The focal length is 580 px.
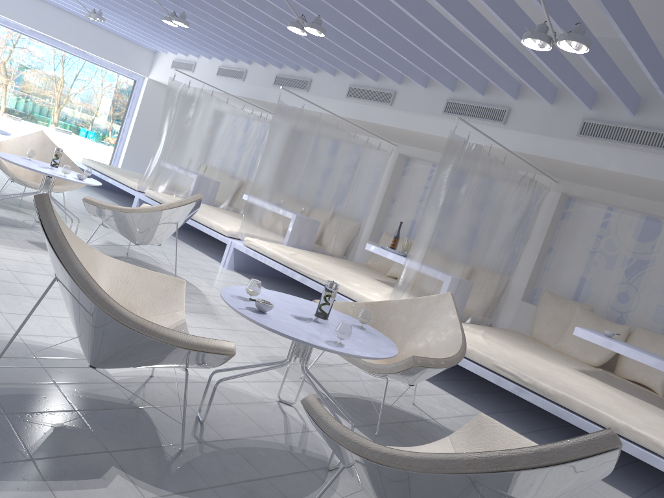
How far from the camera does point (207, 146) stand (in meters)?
8.01

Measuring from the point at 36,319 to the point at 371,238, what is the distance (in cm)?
499

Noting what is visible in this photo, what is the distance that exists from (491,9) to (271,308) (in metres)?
2.36

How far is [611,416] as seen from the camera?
3391 mm

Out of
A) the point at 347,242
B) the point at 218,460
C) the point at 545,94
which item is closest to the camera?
the point at 218,460

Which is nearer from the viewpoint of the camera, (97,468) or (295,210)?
(97,468)

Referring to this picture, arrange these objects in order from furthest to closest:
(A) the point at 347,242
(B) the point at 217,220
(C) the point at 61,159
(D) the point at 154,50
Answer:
(D) the point at 154,50 > (A) the point at 347,242 > (B) the point at 217,220 > (C) the point at 61,159

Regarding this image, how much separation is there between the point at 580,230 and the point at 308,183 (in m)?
2.93

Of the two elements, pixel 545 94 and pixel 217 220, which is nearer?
pixel 545 94

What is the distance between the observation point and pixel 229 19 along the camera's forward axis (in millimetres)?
6146

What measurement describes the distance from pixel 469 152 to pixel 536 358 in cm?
172

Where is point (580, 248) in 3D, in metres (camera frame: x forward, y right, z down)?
(5.84, 2.52, -0.01)

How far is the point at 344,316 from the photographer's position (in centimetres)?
288

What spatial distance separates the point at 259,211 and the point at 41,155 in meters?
2.27

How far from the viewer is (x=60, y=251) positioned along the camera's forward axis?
6.29 feet

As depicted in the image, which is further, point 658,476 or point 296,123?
point 296,123

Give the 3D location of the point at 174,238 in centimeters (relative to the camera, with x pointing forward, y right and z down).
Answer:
(689, -188, -13)

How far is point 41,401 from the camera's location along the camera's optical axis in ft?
7.08

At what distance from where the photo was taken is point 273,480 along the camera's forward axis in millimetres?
2163

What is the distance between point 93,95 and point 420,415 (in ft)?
33.3

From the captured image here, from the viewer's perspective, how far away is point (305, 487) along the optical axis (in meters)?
2.19

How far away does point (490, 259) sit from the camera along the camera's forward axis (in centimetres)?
536

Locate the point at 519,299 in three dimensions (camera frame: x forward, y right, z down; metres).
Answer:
(5.97, 1.94, 0.53)
